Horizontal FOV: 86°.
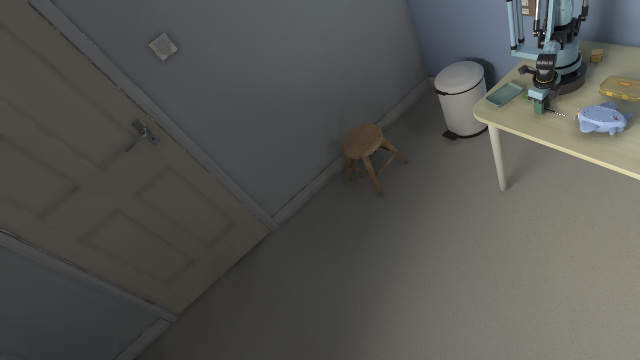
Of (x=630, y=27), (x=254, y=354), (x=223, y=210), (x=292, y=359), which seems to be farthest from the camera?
(x=223, y=210)

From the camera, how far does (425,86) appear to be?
2.409m

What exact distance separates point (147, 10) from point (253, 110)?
2.111 ft

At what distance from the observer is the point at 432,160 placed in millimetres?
2046

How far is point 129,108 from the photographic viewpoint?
1543mm

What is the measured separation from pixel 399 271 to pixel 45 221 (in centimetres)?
167.0

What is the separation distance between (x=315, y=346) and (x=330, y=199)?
0.885 meters

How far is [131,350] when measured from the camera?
6.948ft

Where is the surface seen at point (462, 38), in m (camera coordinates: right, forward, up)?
(0.779, 1.888, 0.774)

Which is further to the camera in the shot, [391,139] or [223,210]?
[391,139]

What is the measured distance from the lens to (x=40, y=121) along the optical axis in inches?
55.39

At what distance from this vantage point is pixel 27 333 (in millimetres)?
1754

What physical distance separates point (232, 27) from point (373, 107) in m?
1.032

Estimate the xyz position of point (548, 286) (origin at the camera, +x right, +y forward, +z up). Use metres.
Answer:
(0.915, 1.383, -0.427)

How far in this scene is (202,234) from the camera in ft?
6.674

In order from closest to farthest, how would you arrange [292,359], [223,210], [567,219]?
[567,219]
[292,359]
[223,210]

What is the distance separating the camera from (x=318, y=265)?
195.5cm

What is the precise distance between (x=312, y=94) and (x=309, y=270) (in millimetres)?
1007

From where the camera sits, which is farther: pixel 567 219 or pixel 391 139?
pixel 391 139

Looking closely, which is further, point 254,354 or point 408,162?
point 408,162

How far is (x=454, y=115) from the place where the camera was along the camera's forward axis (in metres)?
1.929

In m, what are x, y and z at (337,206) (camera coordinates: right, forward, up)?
(0.110, 2.165, -0.166)

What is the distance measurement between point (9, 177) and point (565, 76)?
2.196 metres
